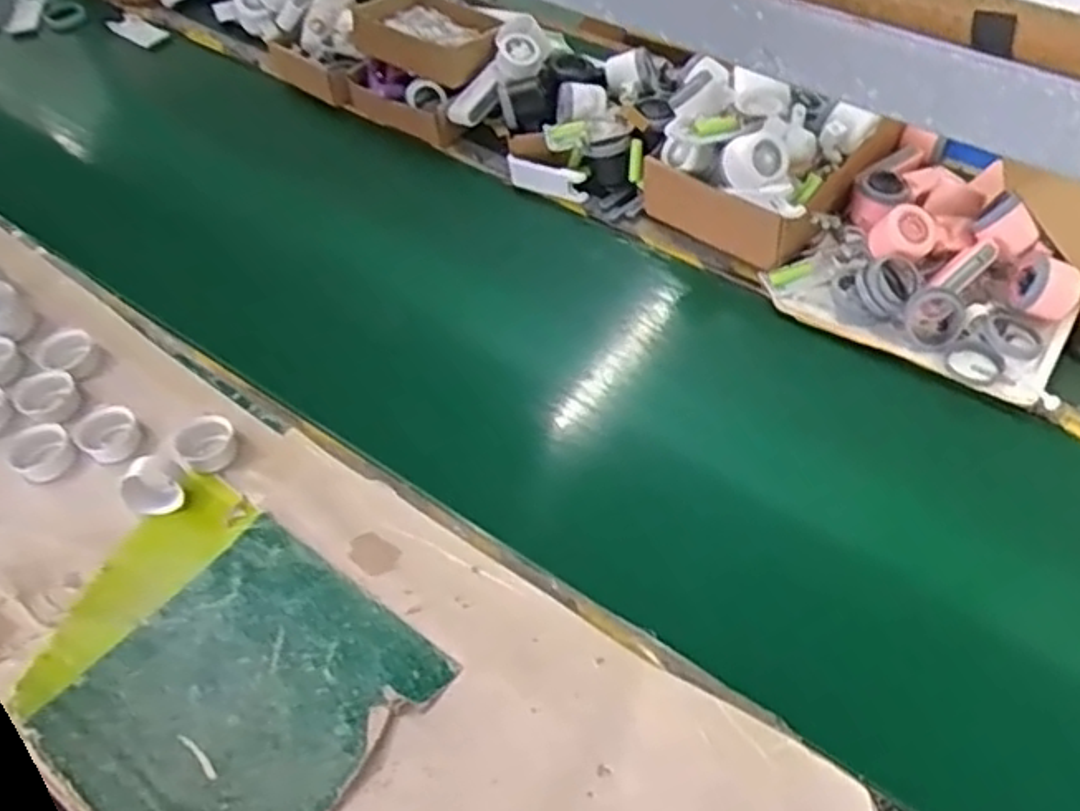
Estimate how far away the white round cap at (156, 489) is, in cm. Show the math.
Edges: (119, 491), (185, 491)
Real size ≈ 5.9 cm
Size in pixels = 185 − 119 = 66 px
Focal length ≈ 930 px
Depth = focal length × real size / size in pixels = 930 × 5.9 / 66 = 83.1 cm
